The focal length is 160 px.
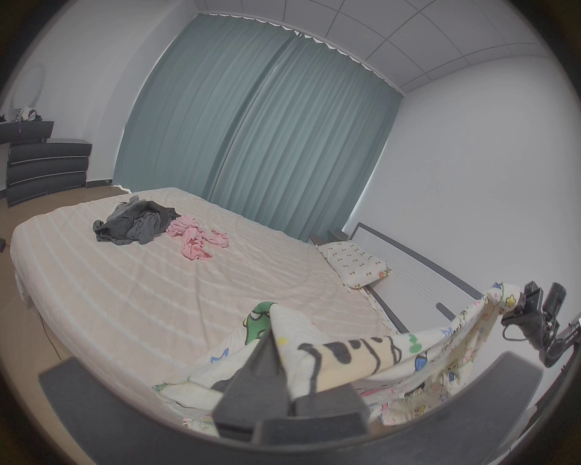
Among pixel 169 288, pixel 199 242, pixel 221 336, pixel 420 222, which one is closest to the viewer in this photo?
pixel 221 336

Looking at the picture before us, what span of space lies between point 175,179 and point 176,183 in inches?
1.61

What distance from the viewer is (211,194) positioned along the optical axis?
1668 millimetres

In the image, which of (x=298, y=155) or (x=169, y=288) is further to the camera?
(x=298, y=155)

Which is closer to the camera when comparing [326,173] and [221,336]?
[221,336]

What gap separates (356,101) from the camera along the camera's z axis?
1.503 meters

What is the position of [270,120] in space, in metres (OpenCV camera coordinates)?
(-0.211, -1.239, 1.500)

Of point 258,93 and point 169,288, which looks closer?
point 169,288

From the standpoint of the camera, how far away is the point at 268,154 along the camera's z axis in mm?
1619

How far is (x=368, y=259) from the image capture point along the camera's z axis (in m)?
1.166

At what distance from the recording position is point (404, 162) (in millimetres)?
1297

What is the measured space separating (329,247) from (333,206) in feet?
2.143

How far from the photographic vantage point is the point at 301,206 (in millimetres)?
1851

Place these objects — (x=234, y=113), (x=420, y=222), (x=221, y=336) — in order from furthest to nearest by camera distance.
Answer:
1. (x=234, y=113)
2. (x=420, y=222)
3. (x=221, y=336)

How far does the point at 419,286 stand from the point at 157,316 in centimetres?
126.5

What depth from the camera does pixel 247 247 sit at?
942 mm

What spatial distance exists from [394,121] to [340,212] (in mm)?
1512

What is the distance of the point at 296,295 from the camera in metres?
0.699

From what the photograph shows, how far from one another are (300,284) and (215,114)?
1922mm

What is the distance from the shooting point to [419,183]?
1058 millimetres

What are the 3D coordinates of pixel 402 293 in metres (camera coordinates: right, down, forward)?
(0.765, 0.411, 0.882)

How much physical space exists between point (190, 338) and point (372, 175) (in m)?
2.185

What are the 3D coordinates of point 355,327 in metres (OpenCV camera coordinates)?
(0.314, 0.449, 0.641)
